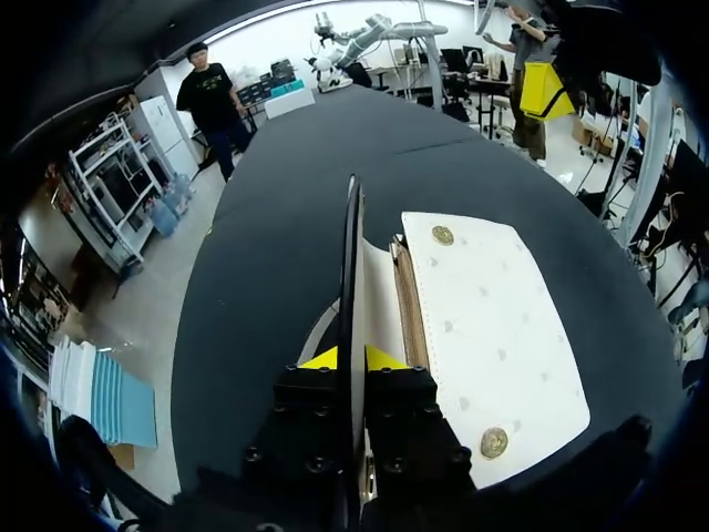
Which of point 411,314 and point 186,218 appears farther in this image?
point 186,218

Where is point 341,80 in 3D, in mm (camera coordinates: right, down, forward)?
(-106, -1567, 1547)

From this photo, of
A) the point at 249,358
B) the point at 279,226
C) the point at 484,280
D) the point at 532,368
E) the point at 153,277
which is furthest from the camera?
the point at 153,277

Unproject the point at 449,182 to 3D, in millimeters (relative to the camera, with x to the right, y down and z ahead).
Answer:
(159, -137, 354)

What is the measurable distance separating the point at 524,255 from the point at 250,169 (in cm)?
70.7

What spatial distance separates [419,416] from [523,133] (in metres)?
2.705

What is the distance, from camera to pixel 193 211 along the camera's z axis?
251.2 centimetres

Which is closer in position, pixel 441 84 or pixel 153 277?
pixel 441 84

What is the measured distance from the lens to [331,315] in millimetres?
248

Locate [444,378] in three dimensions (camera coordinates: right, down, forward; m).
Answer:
(0.067, 0.085, 0.151)

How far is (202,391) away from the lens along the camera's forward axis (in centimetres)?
21.0

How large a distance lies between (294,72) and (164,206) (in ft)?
11.889

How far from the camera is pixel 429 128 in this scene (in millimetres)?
532

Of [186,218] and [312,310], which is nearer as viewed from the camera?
[312,310]

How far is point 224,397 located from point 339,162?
0.483 meters

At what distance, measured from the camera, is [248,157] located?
0.715 metres

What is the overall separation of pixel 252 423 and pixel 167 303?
198.0cm

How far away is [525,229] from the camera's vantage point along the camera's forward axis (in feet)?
0.838

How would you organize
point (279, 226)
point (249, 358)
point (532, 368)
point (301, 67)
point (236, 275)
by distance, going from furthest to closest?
point (301, 67), point (279, 226), point (236, 275), point (249, 358), point (532, 368)

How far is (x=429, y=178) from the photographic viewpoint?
37.0cm

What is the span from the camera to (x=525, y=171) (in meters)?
0.337

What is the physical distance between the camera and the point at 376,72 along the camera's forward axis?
3.518 m
